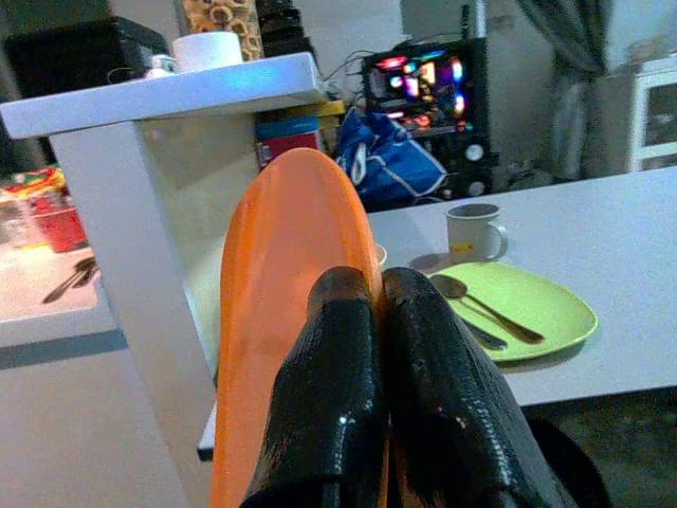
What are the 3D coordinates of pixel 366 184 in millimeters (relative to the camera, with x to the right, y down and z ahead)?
(72, -163, 1100)

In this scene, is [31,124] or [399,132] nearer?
[31,124]

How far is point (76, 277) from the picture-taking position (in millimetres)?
639

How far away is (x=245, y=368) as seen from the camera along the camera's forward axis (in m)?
0.207

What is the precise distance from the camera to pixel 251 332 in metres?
0.206

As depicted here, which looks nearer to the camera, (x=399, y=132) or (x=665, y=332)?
(x=665, y=332)

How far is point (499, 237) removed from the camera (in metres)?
0.636

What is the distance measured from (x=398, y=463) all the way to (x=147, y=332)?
50.5cm

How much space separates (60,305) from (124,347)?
0.320 ft

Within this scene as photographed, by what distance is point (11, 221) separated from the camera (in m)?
0.919

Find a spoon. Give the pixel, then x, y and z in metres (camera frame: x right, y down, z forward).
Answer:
[451, 286], at (0.152, 0.051, 0.577)

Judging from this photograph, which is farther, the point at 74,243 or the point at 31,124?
the point at 74,243

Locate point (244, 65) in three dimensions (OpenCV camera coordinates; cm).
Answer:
(-9.5, -18.6, 43.4)

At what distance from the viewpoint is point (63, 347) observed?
0.533 metres

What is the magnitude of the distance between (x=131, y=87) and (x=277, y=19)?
89.1 centimetres

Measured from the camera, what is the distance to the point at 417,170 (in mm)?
1117

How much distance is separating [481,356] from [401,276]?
0.027 meters

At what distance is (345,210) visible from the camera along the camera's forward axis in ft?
0.362
